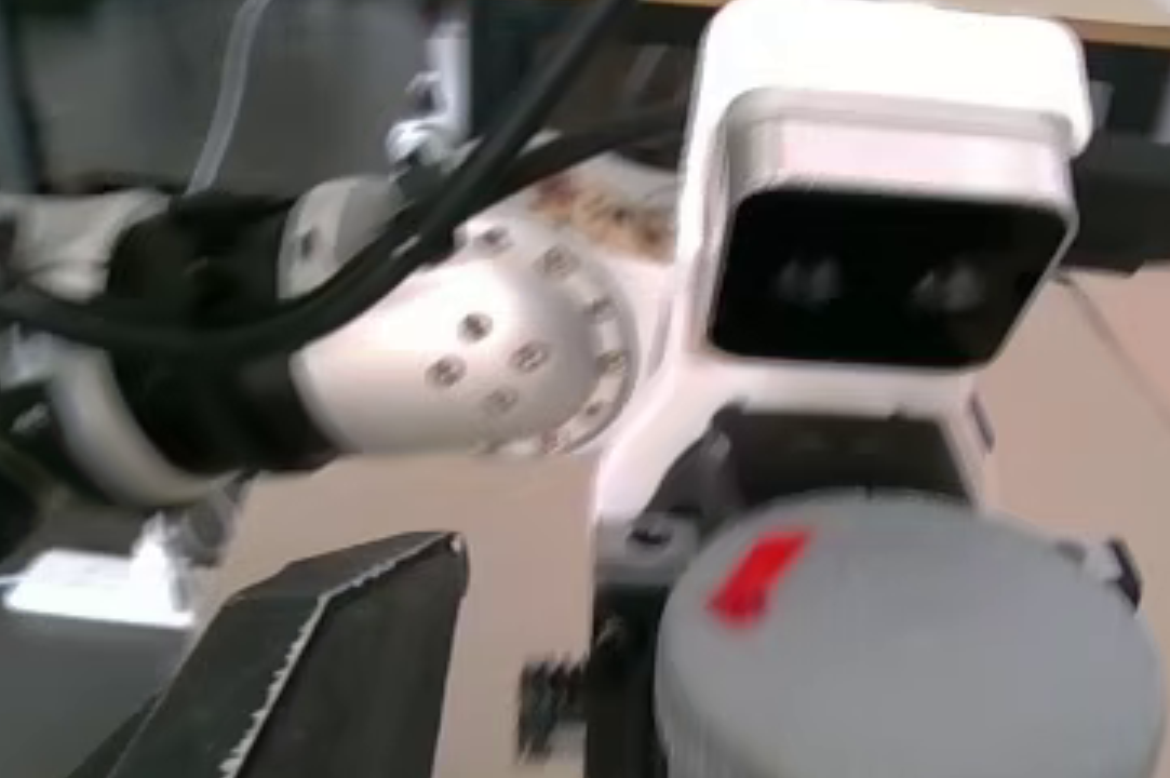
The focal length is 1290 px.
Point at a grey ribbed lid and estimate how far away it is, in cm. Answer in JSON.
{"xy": [931, 705], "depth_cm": 10.2}
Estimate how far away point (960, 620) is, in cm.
11.1
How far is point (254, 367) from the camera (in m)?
0.26
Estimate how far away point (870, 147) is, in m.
0.14
